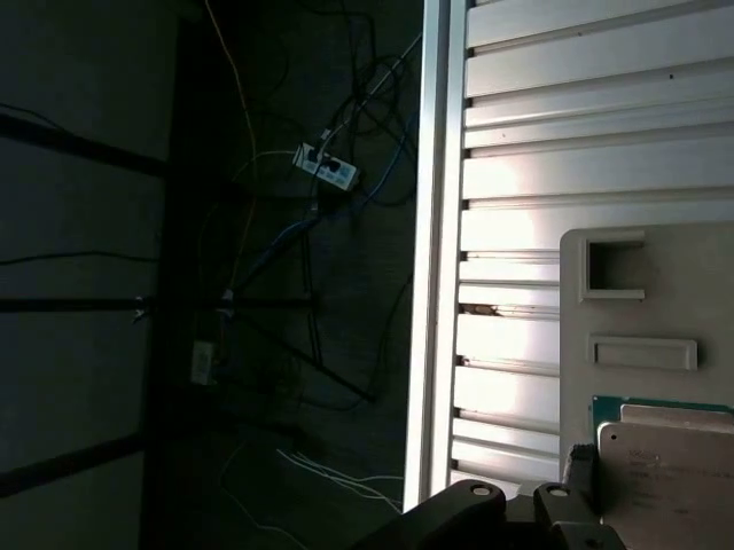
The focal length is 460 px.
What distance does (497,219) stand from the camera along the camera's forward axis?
0.328 m

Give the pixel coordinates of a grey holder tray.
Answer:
(642, 288)

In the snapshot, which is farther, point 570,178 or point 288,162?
point 288,162

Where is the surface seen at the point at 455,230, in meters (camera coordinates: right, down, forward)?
(0.066, -0.037, 0.335)

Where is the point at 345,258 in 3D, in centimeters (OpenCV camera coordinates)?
(-5.7, -6.6, 128.6)

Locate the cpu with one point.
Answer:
(671, 474)

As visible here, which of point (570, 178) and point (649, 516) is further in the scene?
point (570, 178)

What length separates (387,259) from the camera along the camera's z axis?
124.6 centimetres

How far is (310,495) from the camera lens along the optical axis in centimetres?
131.8

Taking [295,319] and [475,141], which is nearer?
[475,141]

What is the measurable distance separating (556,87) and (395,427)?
1.049m

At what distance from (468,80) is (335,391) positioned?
1.065 m

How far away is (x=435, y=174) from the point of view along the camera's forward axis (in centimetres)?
34.3

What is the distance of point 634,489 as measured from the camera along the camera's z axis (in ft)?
0.417

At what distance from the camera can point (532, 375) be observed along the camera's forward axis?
12.57 inches

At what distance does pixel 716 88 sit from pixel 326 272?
1068 millimetres

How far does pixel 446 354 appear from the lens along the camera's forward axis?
335 mm

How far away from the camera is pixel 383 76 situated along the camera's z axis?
1.268 metres

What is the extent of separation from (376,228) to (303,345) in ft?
1.311
